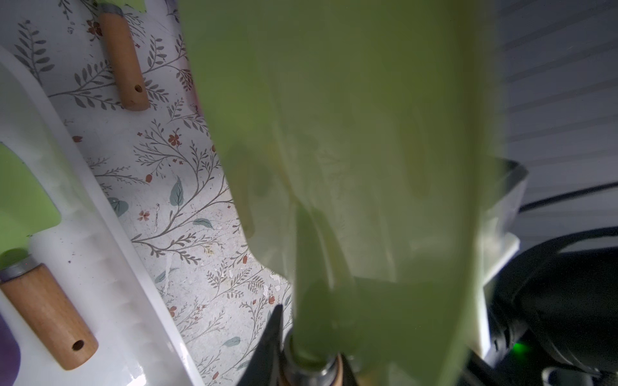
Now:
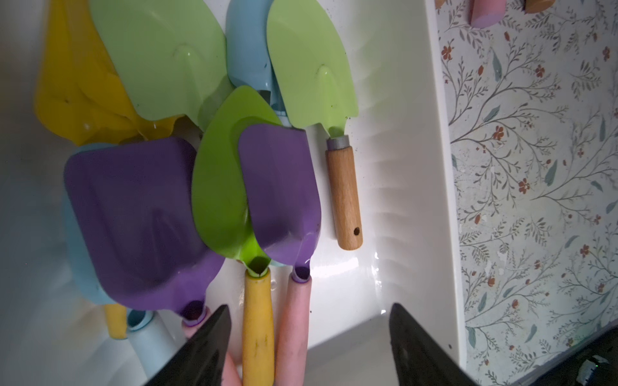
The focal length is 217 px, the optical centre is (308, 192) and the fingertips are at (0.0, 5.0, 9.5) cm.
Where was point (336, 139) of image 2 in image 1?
[7, 269]
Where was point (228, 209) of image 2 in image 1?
out of view
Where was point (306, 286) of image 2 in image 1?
out of view
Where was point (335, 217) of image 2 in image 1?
[44, 342]
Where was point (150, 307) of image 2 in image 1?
out of view
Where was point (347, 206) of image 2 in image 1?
[49, 329]
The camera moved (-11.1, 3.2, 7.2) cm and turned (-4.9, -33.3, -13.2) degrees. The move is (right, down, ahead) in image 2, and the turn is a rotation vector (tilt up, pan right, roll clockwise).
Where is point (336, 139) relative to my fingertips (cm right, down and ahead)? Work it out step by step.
In image 1: (7, 269)
Lens distortion: small
Without the rotation = (7, 269) rotated by (4.9, 33.3, 13.2) degrees = (223, 192)
Disparity in x = 223 - 336 = -113 px
Pixels from centre = 223 - 308 = -85 px
Depth = (focal length * move right - pixels from centre * move ahead) / disparity = (217 * (-11.1) - (-85) * 7.2) / (-113) = (-2408.7 - (-612)) / (-113) = -1796.7 / (-113) = 15.9 cm
Right of the camera: about 2.1 cm
Down from the camera: about -3.6 cm
From the fingertips = (right, down, depth) - fingertips = (2.1, -3.6, 15.9) - (0.0, 5.0, 9.5) = (2.1, -8.6, 6.4) cm
Would the fingertips close on that exact spot? no
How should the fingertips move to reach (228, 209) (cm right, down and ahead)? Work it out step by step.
In image 1: out of view, so can't triangulate
Depth by eye: about 12.6 cm
Right of the camera = (x - centre x) * depth / focal length = (228 - 308) * 12.6 / 217 = -4.6 cm
Down from the camera = (y - centre y) * depth / focal length = (209 - 192) * 12.6 / 217 = 1.0 cm
From the fingertips = (right, down, depth) - fingertips = (-4.6, 1.0, 12.6) - (0.0, 5.0, 9.5) = (-4.6, -4.0, 3.1) cm
Would the fingertips close on that exact spot? no
